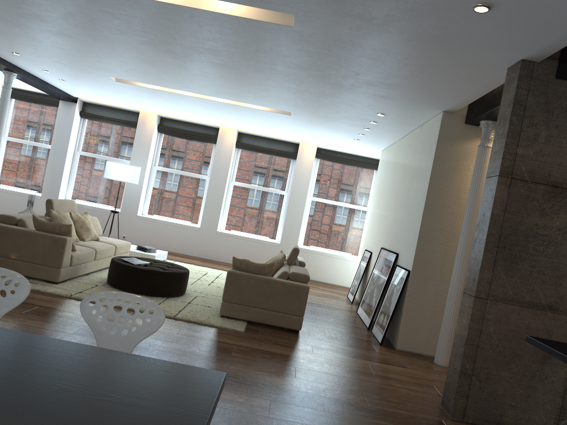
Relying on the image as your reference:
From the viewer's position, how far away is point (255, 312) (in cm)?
583

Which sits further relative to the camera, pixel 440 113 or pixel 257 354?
pixel 440 113

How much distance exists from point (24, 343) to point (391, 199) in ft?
22.6

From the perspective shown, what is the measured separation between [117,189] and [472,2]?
971 cm

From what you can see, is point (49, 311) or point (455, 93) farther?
point (455, 93)

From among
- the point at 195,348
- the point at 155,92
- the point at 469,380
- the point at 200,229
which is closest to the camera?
the point at 469,380

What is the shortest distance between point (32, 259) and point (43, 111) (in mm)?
6858

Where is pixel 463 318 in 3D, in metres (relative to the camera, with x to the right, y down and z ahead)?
(1.52, 0.90, 4.15)

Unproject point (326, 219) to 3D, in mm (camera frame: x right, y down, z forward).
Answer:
(1008, 160, 11384)

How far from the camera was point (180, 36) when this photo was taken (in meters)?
5.16

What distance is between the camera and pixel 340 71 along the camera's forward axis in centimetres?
527

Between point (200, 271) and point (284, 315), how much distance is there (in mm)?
3573

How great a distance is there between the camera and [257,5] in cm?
396

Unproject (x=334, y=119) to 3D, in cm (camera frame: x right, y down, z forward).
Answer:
(82, -148, 784)

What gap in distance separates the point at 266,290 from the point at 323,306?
242 cm

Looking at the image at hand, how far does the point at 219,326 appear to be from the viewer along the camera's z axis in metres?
5.44

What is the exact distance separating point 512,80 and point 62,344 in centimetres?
388

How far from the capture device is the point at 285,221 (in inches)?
435

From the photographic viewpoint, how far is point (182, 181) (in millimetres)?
11418

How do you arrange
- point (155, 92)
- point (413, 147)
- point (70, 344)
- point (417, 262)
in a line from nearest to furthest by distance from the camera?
1. point (70, 344)
2. point (417, 262)
3. point (413, 147)
4. point (155, 92)

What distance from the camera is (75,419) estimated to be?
1.36 metres

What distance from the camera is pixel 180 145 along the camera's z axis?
11458mm
